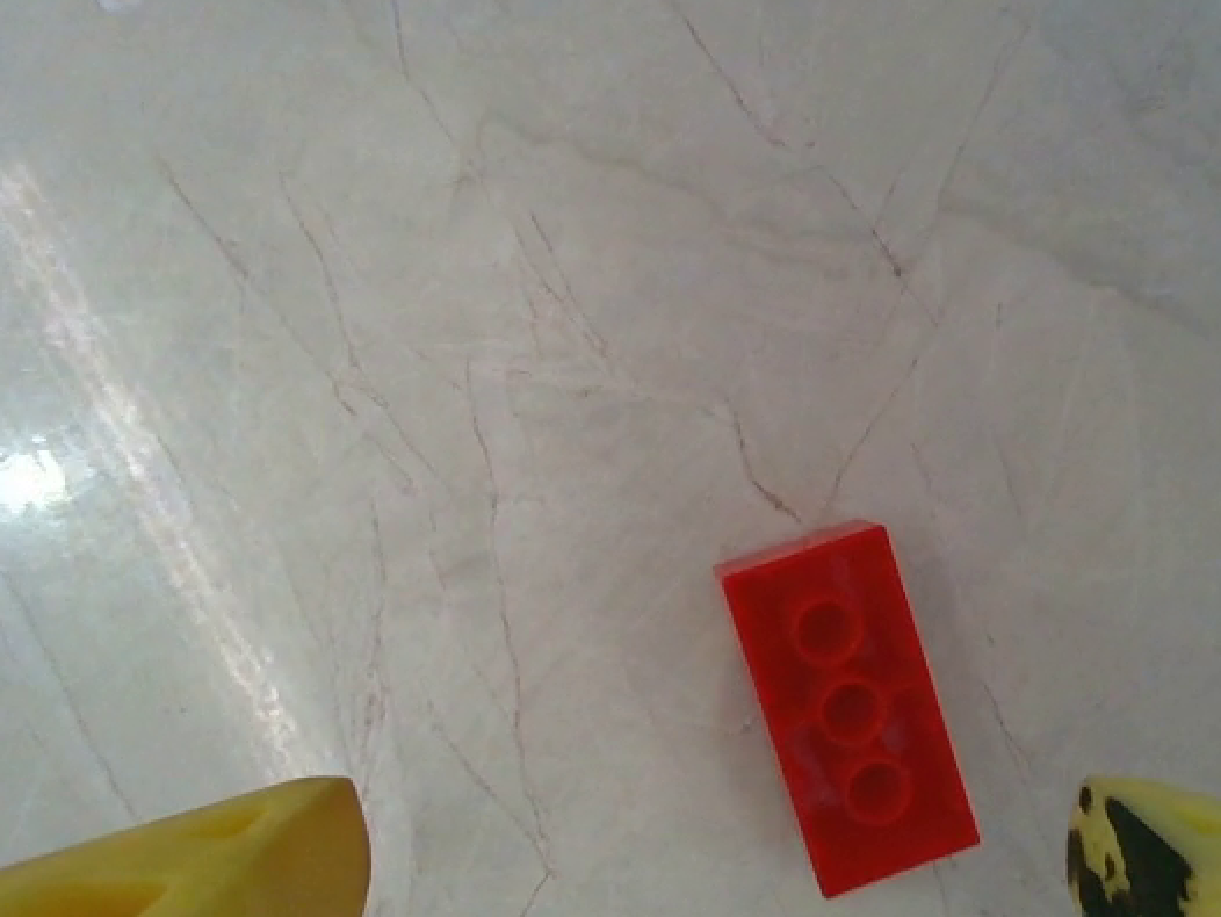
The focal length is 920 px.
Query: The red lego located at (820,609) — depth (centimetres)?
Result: ~16.8 centimetres
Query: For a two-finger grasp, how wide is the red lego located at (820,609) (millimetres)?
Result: ~31 millimetres
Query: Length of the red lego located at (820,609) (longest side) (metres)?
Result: ~0.065 metres
